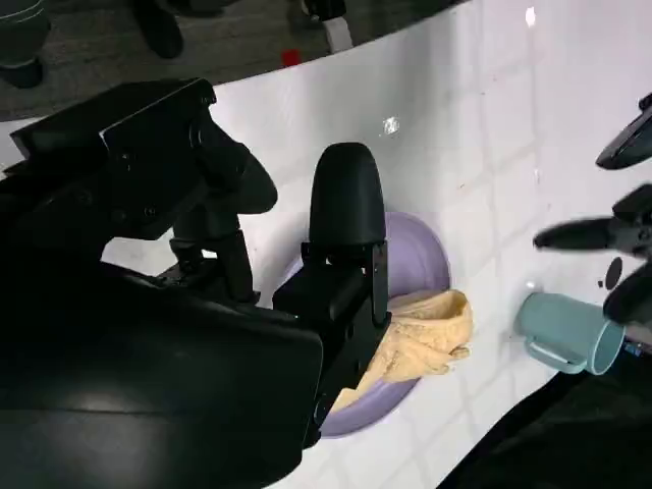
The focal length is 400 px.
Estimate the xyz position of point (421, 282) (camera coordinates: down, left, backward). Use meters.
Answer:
(0.036, -0.100, -0.423)

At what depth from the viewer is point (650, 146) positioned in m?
0.231

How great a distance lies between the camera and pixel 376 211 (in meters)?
0.107

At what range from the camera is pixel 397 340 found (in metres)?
0.335

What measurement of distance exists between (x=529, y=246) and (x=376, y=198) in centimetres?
51.3

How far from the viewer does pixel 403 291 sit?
16.34 inches

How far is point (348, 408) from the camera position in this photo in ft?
1.303

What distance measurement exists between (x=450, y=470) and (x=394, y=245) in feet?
1.296

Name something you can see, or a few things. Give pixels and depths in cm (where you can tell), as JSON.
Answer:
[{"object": "teal mug", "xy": [565, 331]}, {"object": "beige towel", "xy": [422, 331], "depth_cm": 34.1}, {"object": "lilac plate", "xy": [418, 255]}]

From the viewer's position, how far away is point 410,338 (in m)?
0.340

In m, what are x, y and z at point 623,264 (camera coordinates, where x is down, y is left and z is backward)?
(0.030, -0.555, -0.737)

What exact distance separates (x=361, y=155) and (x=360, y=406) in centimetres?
34.8

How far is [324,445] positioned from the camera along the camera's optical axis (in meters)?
0.413

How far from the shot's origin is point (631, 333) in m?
0.706
